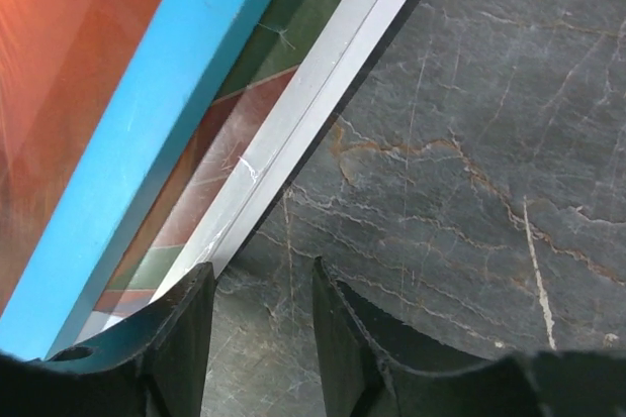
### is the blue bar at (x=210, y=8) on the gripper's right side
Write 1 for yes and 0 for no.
0

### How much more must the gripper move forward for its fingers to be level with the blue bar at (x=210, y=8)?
Depth-wise, along the approach, the blue bar at (x=210, y=8) lies in front of the fingers by 54 millimeters.

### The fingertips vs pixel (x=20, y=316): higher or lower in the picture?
The fingertips are higher in the picture.

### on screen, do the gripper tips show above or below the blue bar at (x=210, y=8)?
In the shot, the gripper tips are below the blue bar at (x=210, y=8).

